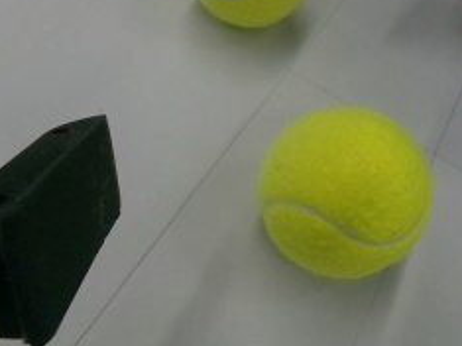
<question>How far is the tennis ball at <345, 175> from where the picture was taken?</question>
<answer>about 13.8 cm</answer>
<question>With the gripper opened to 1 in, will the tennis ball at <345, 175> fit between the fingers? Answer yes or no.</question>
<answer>no</answer>
